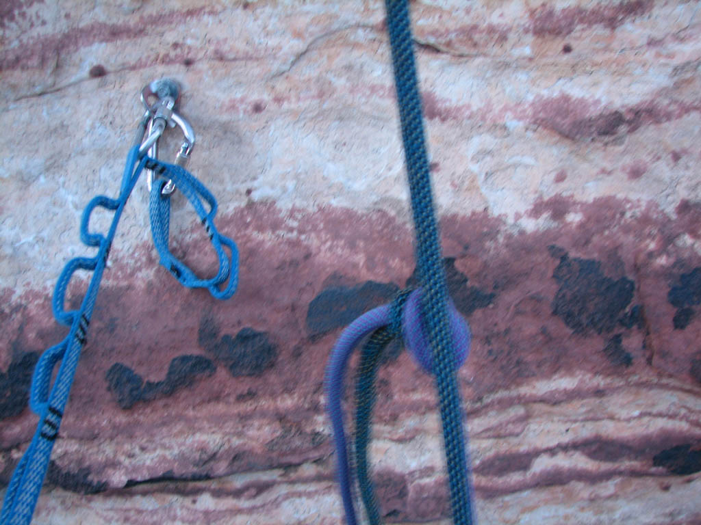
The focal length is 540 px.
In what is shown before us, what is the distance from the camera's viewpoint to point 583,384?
0.76m

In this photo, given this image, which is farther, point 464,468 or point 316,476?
point 316,476

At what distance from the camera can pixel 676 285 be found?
736 mm

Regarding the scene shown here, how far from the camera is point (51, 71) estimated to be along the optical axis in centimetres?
83

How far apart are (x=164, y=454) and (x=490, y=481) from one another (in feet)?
1.53

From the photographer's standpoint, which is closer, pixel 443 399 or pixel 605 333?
pixel 443 399

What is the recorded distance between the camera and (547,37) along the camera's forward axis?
2.55ft

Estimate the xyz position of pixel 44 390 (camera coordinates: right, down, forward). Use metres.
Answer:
(-0.36, 0.15, 0.64)

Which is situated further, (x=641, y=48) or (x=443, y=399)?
(x=641, y=48)

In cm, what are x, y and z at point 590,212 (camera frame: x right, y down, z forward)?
(34, -7, 76)

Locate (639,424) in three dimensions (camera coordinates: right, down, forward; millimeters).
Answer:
(413, 232, 773)

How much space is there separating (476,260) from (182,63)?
518 mm

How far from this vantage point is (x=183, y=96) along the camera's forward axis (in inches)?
31.5

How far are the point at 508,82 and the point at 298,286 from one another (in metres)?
0.42

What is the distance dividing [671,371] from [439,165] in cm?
43

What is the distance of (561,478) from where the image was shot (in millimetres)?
787

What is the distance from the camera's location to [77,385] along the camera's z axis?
76 cm

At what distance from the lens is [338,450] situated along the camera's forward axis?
0.57 m

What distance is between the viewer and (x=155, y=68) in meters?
0.81

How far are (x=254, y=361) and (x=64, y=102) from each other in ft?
1.62

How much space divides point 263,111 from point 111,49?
0.25m
